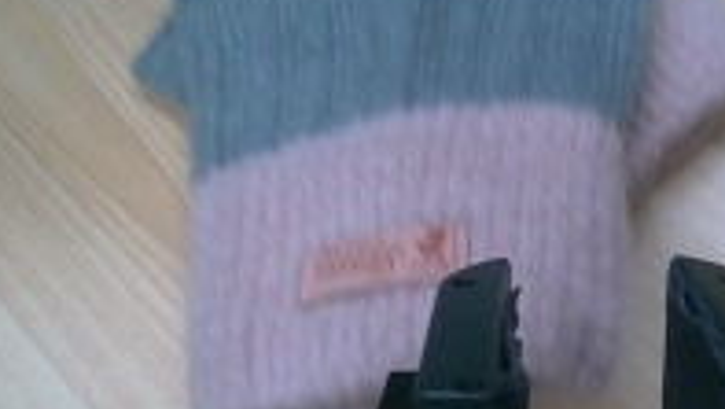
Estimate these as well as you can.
The photo places the pink cuff located at (388, 263) at a depth of 13.3 cm.
The spot at (156, 237) has a depth from the camera of 18.8 cm.
By my estimate, the spot at (384, 145) is 14.5 cm from the camera.
